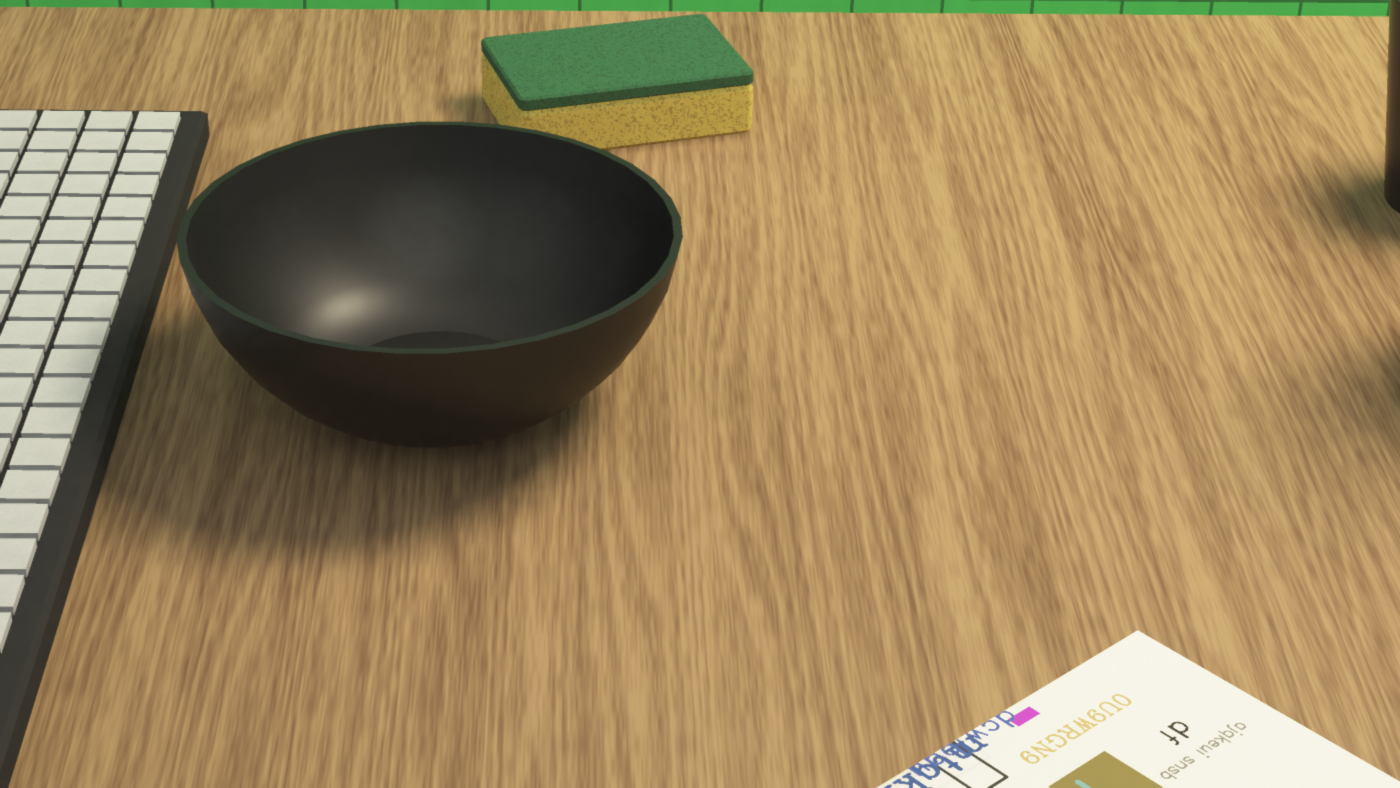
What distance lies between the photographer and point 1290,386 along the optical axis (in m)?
0.92

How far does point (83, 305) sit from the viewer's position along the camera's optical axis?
0.91m

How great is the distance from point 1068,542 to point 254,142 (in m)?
0.41

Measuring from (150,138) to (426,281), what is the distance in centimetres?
15.8

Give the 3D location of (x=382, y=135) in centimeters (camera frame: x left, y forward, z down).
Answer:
(11.3, 93.5, -9.2)

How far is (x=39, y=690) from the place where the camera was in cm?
75.2

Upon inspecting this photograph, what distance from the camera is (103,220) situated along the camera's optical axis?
96.7 centimetres

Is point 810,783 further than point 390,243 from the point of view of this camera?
No

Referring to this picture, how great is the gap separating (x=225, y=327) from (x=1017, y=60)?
45.5 cm

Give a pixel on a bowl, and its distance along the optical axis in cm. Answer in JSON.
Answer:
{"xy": [431, 275], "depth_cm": 94.1}

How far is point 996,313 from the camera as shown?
37.68 inches

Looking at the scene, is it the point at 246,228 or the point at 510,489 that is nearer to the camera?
the point at 510,489

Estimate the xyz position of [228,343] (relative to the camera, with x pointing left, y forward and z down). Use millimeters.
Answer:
(150, 835, -16)

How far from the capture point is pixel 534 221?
3.079 feet

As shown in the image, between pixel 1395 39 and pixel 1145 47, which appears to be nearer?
pixel 1395 39

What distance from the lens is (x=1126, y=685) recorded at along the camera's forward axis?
766mm

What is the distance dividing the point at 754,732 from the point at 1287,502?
21.6cm

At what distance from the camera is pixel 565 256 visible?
36.66 inches
